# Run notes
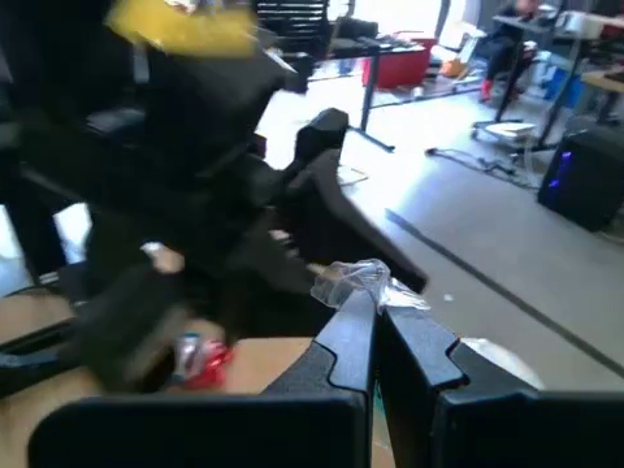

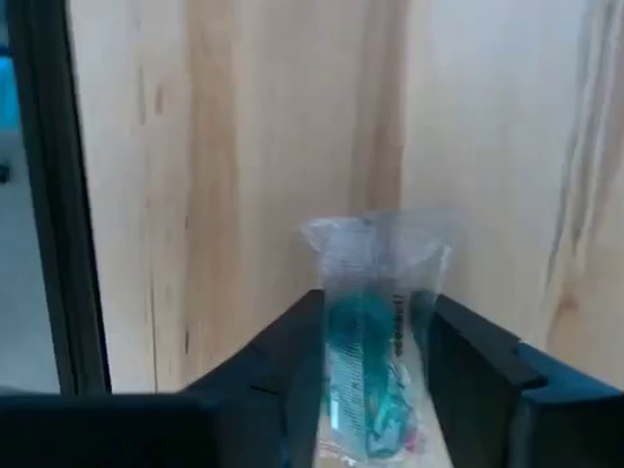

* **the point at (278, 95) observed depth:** 0.1 m
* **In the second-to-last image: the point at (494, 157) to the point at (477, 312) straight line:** 2.0 m
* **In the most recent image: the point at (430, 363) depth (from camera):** 0.1 m
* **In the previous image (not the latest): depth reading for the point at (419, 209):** 2.7 m
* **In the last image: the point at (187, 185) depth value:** 0.1 m
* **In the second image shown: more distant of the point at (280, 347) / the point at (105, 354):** the point at (105, 354)
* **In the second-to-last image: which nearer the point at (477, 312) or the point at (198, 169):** the point at (198, 169)
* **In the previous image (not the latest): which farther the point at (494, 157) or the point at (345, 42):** the point at (494, 157)
